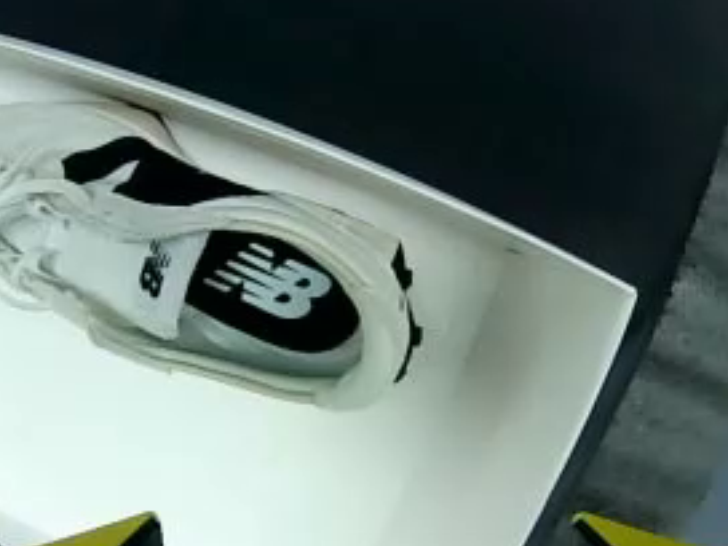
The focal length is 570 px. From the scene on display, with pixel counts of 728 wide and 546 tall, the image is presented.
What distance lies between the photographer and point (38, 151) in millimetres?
239

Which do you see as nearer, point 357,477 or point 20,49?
point 20,49

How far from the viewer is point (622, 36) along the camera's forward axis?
31.0 cm

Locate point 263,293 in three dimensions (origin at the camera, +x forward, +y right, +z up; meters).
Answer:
(0.276, -0.050, -0.010)

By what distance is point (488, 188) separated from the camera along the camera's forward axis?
0.318 metres

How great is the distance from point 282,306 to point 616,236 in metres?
0.207

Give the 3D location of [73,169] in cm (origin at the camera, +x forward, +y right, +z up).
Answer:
(24.0, -13.7, 5.0)

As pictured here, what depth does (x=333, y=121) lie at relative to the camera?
30.9cm

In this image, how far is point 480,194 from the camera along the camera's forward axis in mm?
318

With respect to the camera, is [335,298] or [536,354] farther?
[335,298]

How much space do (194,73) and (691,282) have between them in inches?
13.34

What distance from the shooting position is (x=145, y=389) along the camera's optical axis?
319mm

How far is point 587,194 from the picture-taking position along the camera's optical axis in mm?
322

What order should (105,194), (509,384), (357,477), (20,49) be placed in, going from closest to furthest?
(20,49)
(105,194)
(509,384)
(357,477)

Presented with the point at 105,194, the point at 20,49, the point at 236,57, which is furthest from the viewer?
the point at 236,57

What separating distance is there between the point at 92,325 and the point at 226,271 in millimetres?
74

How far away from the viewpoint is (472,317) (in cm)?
32.4

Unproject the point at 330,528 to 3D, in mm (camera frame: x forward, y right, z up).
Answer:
(338, -22, -164)

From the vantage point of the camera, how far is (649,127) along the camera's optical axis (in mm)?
318

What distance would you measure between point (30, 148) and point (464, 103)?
0.235m

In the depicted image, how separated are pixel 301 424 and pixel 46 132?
8.63 inches

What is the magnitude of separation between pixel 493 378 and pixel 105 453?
24.4cm

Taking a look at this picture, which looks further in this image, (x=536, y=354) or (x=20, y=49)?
(x=536, y=354)
